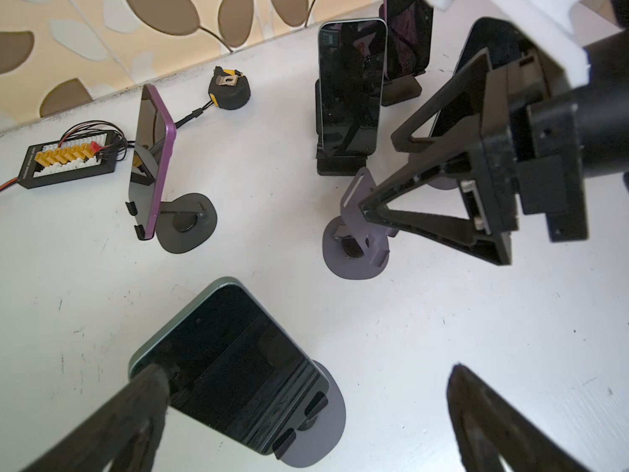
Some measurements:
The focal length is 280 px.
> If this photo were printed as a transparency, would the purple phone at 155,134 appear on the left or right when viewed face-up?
left
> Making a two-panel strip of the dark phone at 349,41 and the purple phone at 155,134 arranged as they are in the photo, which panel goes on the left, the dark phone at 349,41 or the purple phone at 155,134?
the purple phone
